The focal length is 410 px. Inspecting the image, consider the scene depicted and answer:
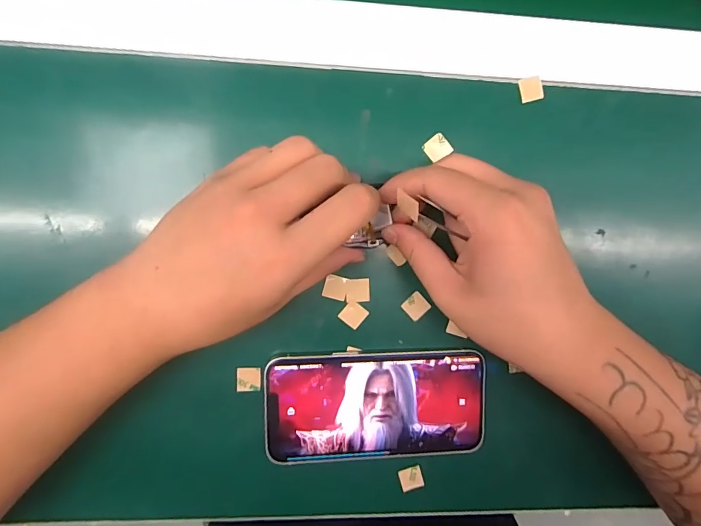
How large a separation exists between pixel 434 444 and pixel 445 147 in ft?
0.650

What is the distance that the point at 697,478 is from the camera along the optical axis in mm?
223

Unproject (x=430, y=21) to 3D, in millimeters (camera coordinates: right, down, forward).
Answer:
(128, -385, 652)

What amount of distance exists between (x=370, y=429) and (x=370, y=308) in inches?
3.13

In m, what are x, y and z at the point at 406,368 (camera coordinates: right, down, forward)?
(0.037, 0.070, 0.269)

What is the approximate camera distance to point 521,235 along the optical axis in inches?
7.53

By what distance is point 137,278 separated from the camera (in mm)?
203

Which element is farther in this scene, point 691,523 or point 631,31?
point 631,31

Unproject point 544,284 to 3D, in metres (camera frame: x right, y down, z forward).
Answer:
(0.094, 0.010, 0.197)

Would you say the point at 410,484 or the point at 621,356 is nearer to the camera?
the point at 621,356

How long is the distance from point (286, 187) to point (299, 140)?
0.105 feet

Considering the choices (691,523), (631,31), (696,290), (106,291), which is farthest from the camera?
(631,31)

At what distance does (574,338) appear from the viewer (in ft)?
0.675

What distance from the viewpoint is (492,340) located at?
0.217 metres

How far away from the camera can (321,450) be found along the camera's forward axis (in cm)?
26.7

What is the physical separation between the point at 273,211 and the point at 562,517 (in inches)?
55.64

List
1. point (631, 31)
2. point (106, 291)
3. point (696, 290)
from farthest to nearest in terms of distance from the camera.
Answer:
point (631, 31), point (696, 290), point (106, 291)

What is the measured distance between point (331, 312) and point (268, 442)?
92mm

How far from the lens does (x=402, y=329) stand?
0.274m

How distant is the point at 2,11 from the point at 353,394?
1.122 metres

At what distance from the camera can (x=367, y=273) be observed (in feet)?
0.883

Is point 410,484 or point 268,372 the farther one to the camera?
point 410,484

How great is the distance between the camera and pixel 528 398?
0.917ft
